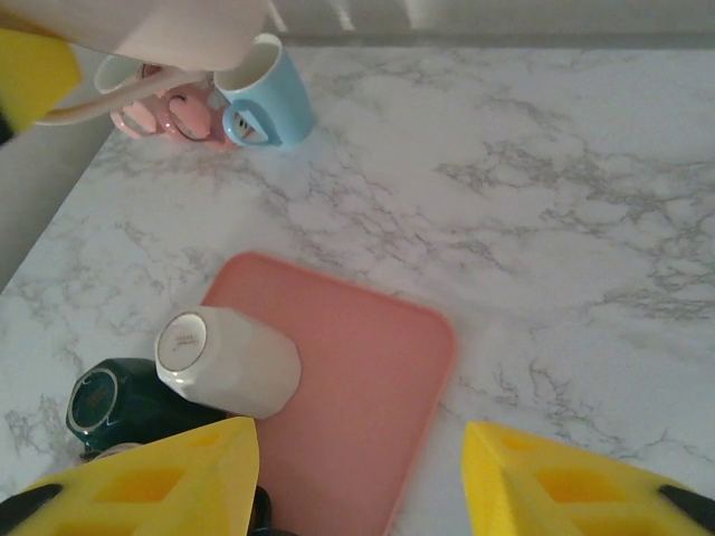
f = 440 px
(1) Does sliding the handle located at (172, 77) across to the mug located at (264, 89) bring it closer to the camera or take it farther from the camera? Return JSON.
Solution: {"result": "farther"}
(2) Does the gripper lie to the right of the mug in the frame? Return JSON.
Solution: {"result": true}
(3) As seen in the frame, on which horizontal side of the fingertips is the handle? Return JSON.
Solution: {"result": "left"}
